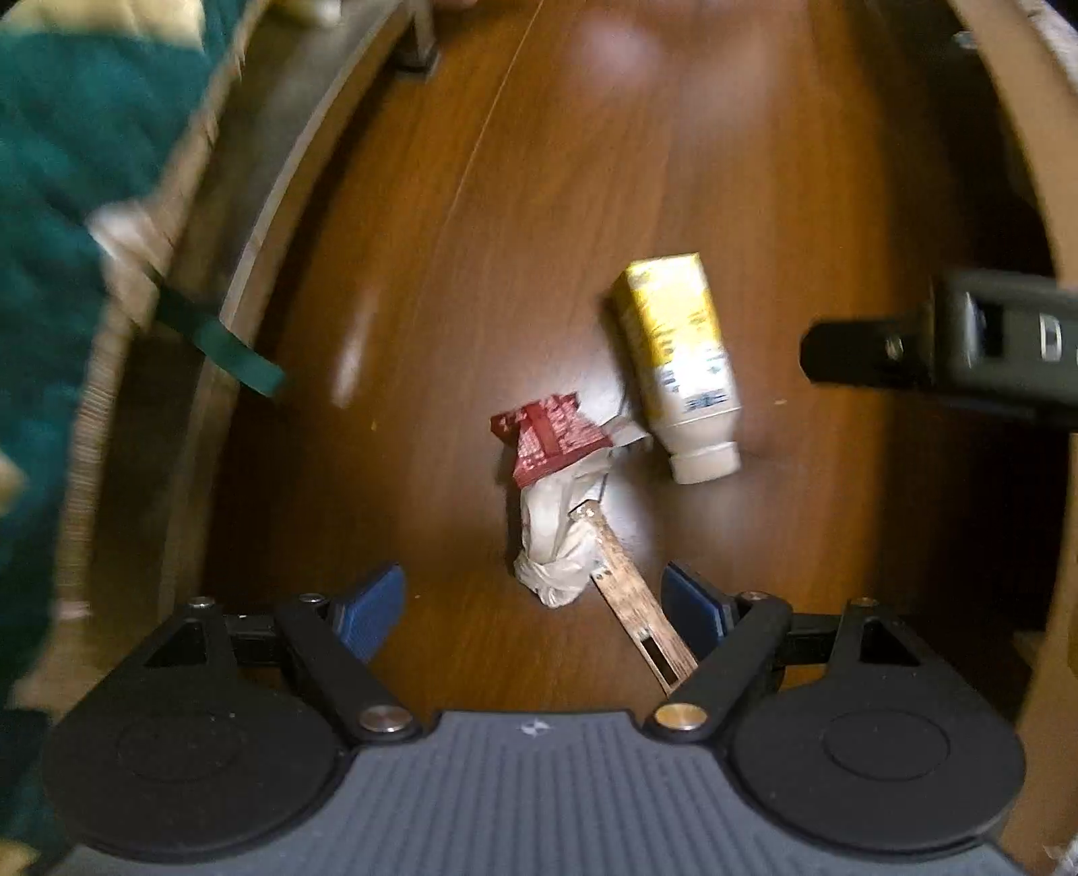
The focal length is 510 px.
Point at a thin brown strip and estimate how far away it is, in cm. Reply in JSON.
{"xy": [637, 610], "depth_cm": 30.7}
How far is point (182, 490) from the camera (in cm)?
18.7
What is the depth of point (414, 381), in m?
0.307
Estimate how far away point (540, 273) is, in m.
0.317
